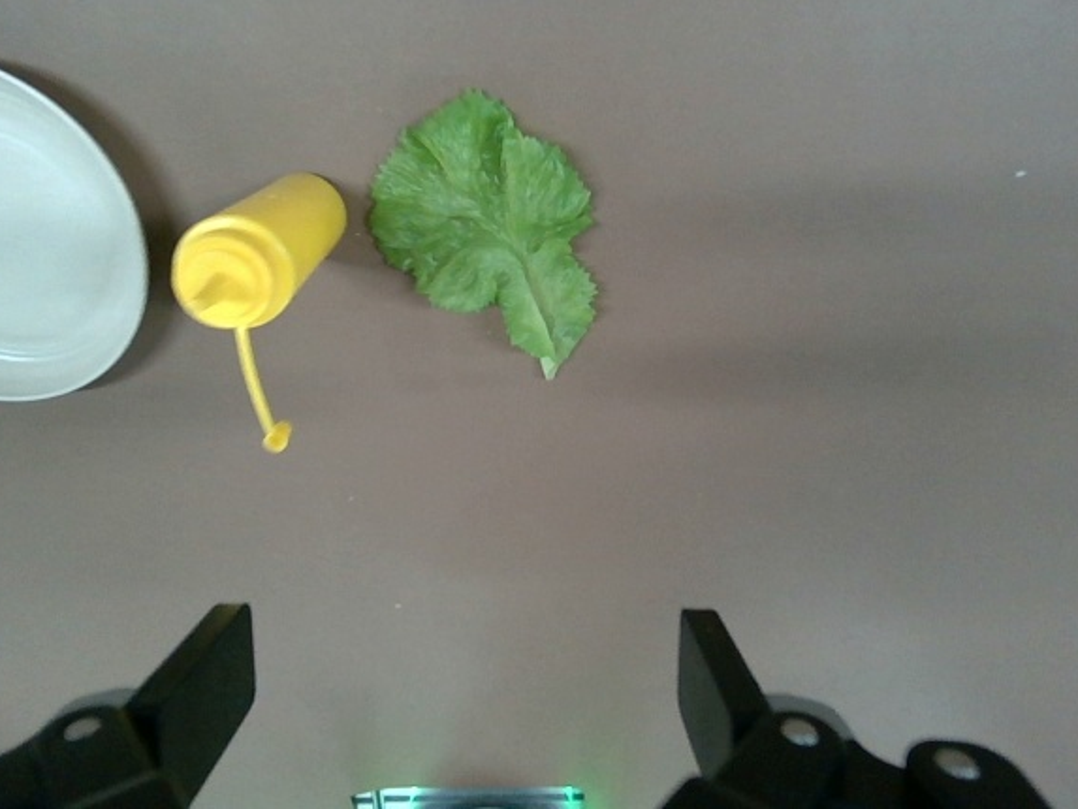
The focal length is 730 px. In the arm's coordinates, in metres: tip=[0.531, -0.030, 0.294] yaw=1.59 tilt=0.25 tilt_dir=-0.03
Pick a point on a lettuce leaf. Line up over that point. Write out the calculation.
Lettuce leaf: at (488, 226)
Spot straight below the gripper: (500, 295)
Gap right in the picture ≈ -0.006 m
Gap up in the picture ≈ 0.038 m
Picture right, in the arm's axes = (cos(yaw), sin(yaw)) = (cos(1.59), sin(1.59)) = (-0.019, 1.000)
Picture up, in the arm's axes = (-sin(yaw), cos(yaw)) = (-1.000, -0.019)
Move = gap right × picture right + gap up × picture up = -0.006 × (-0.019, 1.000) + 0.038 × (-1.000, -0.019) = (-0.038, -0.007) m
Goal = tip + move = (0.531, -0.030) + (-0.038, -0.007) = (0.493, -0.037) m
Length of the move = √((-0.038)² + (-0.007)²) = 0.039 m
Lined up before the move (within 0.02 m)? 0.039 ≥ 0.02, so no
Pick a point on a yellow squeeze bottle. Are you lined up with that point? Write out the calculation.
Yellow squeeze bottle: at (256, 256)
Spot straight below the gripper: (500, 295)
Gap right in the picture ≈ -0.091 m
Gap up in the picture ≈ 0.052 m
Picture right, in the arm's axes = (cos(yaw), sin(yaw)) = (cos(1.59), sin(1.59)) = (-0.019, 1.000)
Picture up, in the arm's axes = (-sin(yaw), cos(yaw)) = (-1.000, -0.019)
Move = gap right × picture right + gap up × picture up = -0.091 × (-0.019, 1.000) + 0.052 × (-1.000, -0.019) = (-0.050, -0.092) m
Goal = tip + move = (0.531, -0.030) + (-0.050, -0.092) = (0.481, -0.122) m
Length of the move = √((-0.050)² + (-0.092)²) = 0.105 m
Lined up (within 0.02 m)? 0.105 ≥ 0.02, so no
